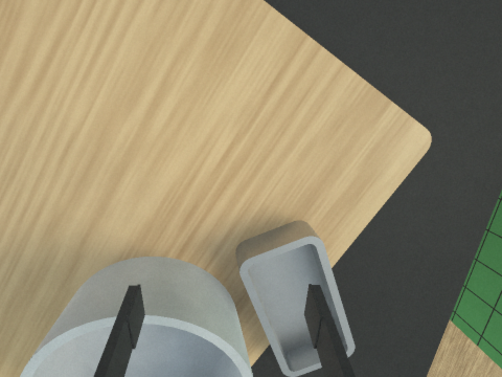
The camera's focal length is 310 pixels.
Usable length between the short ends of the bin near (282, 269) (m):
0.09
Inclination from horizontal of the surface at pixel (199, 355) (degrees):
0
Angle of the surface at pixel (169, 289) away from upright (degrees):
3
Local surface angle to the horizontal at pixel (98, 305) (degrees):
87
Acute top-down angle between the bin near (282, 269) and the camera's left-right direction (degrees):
71
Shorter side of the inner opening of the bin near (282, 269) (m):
0.04
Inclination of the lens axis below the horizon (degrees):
69
